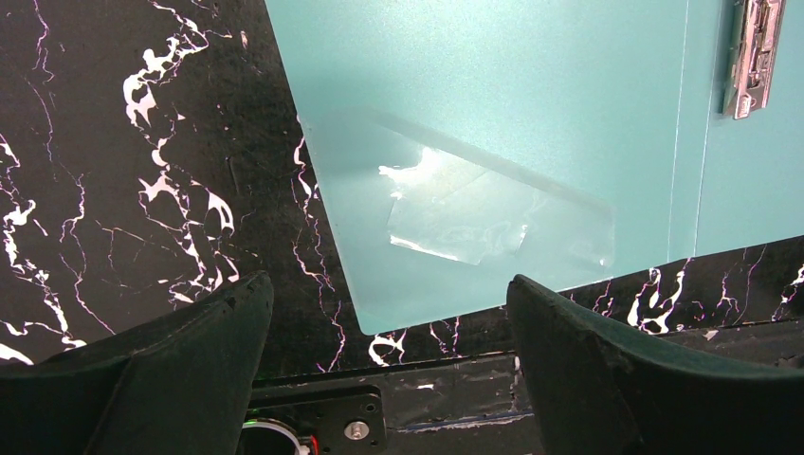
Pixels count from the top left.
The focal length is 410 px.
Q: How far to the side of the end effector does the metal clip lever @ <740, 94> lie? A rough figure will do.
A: 22cm right, approximately.
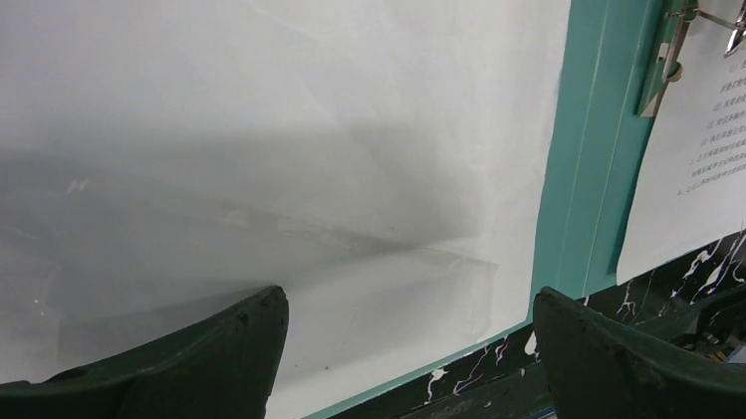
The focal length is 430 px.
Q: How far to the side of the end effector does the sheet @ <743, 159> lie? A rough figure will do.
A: 19cm right, approximately.
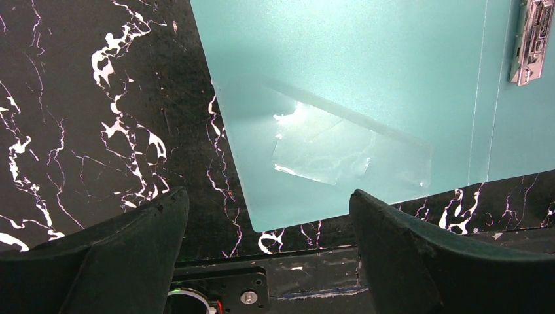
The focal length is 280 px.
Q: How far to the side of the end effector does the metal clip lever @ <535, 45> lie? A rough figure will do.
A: 23cm right, approximately.
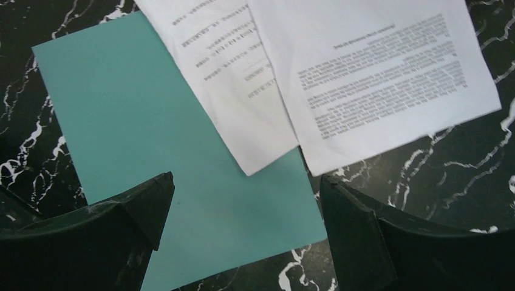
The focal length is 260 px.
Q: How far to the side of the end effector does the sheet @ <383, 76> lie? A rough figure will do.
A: 14cm right, approximately.
